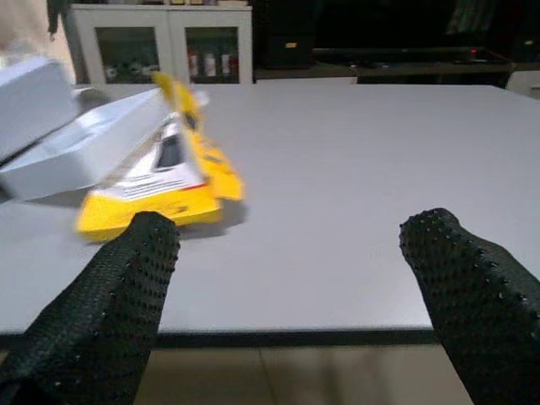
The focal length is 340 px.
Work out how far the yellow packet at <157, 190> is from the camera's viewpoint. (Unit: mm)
280
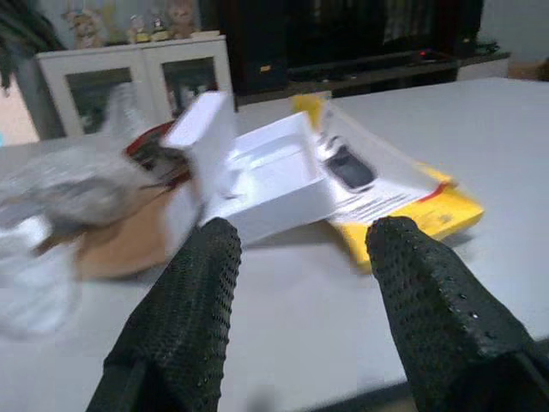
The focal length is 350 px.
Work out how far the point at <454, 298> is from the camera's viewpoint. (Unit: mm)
63
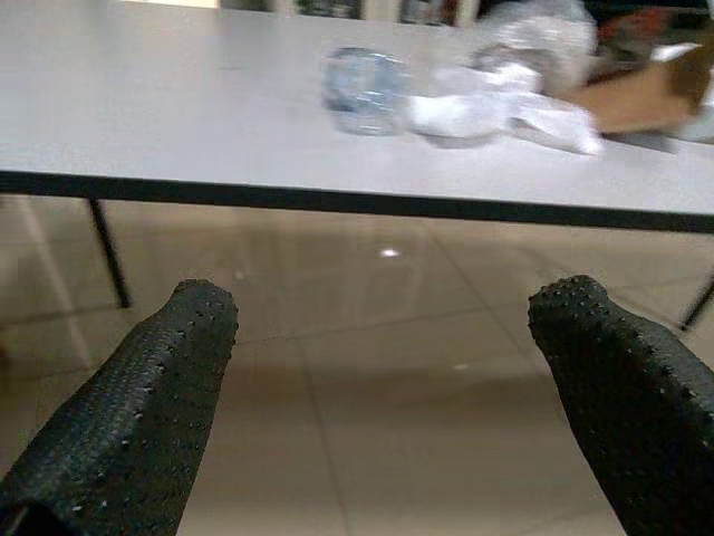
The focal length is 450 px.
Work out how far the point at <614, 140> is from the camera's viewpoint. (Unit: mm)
377
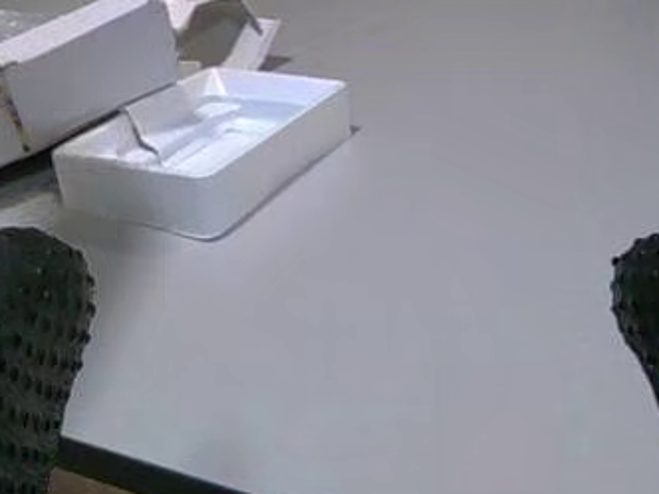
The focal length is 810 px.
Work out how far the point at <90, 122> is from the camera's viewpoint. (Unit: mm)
423
